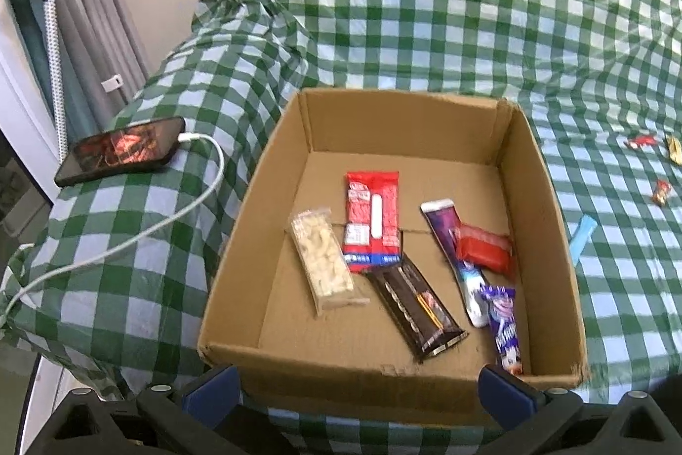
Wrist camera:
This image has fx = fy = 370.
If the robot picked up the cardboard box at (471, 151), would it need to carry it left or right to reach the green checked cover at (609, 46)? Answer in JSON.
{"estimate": "right"}
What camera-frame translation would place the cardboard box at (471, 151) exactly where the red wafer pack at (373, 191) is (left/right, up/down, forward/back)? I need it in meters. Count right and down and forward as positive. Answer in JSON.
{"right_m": -0.131, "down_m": 0.065, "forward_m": -0.028}
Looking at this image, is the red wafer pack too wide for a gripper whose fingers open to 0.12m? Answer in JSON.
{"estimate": false}
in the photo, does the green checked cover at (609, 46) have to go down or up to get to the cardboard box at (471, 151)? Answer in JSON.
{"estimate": "down"}
